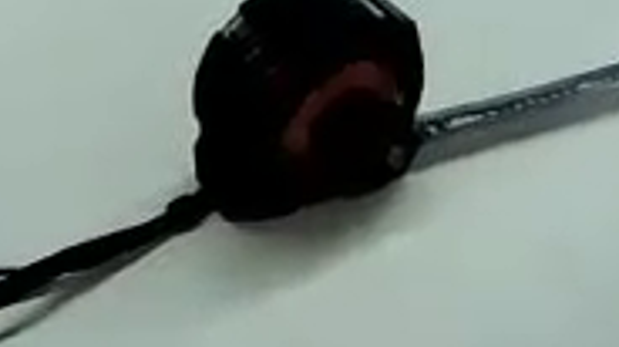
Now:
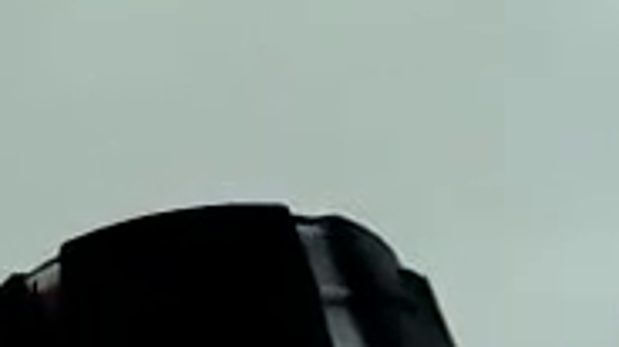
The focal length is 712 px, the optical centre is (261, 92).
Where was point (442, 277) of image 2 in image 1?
hidden
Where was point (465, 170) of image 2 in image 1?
hidden
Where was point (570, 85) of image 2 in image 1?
out of view
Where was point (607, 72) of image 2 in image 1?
out of view
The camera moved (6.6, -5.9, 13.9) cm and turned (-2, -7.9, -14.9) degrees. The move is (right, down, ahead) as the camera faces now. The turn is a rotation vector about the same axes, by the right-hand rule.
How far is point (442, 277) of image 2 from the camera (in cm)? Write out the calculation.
In image 1: hidden, so can't triangulate
Depth ≈ 21.7 cm
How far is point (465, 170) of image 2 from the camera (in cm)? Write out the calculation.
In image 1: hidden, so can't triangulate
Depth ≈ 26.0 cm
